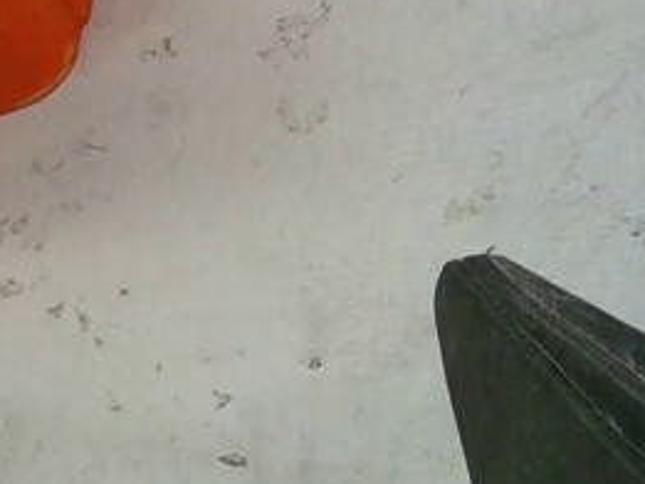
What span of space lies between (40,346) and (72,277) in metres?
0.03

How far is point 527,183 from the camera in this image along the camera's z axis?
392mm

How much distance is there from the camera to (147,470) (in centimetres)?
39.2

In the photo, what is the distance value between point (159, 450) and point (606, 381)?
310mm

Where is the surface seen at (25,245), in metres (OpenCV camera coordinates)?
(-0.133, 0.002, 0.470)

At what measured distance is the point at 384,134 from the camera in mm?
426

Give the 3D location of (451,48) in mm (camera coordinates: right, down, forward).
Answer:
(50, -78, 434)

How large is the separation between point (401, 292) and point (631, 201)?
82 mm

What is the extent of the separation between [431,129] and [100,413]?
6.58 inches

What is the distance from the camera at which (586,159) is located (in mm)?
388

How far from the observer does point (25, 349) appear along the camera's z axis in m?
0.44

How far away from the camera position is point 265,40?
47.6 centimetres

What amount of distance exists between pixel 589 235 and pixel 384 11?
0.14 meters

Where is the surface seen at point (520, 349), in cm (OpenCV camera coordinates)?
(2.1, 1.2, 12.4)

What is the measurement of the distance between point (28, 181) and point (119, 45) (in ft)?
0.27

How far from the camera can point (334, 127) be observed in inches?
17.20

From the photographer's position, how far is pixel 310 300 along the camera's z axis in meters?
0.40

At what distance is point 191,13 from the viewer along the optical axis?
503mm
